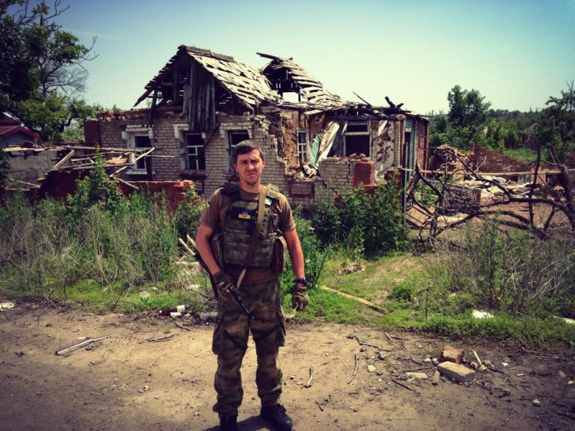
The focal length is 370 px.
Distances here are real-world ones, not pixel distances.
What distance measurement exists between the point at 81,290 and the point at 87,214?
6.61ft

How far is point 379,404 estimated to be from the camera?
2945 millimetres

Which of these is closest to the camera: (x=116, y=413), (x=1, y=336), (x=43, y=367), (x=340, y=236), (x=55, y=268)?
(x=116, y=413)

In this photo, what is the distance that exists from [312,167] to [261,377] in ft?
29.9

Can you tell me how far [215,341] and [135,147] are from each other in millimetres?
11342

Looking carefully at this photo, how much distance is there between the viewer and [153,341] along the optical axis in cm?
409

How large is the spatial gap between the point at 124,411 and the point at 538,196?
7.09 metres

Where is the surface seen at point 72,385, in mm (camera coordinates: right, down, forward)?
(-1902, 1501, 3311)

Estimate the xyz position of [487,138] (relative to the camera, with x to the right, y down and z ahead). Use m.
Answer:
(12.49, -4.79, 23.34)

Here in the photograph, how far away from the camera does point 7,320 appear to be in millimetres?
4680

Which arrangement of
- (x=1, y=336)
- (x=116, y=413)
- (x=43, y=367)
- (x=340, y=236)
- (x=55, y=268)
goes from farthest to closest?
(x=340, y=236), (x=55, y=268), (x=1, y=336), (x=43, y=367), (x=116, y=413)

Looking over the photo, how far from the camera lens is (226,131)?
37.0ft

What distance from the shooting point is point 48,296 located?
16.9 ft

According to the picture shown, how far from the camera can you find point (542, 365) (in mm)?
3254

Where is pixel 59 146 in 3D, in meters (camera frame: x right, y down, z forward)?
(-7.32, -2.22, 12.04)

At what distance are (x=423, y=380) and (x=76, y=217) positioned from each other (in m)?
6.70

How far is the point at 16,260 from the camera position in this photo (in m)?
6.20

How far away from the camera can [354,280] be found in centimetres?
571

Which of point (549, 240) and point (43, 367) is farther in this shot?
point (549, 240)

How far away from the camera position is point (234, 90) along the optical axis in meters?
11.0

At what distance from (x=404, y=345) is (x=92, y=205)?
634 cm

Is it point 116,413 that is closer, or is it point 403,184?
point 116,413

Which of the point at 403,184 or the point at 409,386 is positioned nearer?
the point at 409,386
